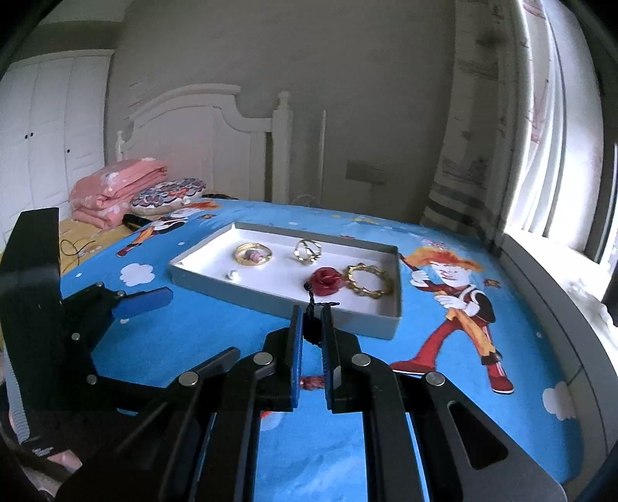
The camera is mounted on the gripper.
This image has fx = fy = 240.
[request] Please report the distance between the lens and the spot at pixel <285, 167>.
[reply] about 41.0 inches
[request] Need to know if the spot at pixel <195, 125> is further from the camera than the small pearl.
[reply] yes
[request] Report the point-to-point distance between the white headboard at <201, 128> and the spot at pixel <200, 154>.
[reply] about 6.0 inches
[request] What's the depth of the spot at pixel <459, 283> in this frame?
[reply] about 13.0 inches
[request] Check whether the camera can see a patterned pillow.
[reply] yes
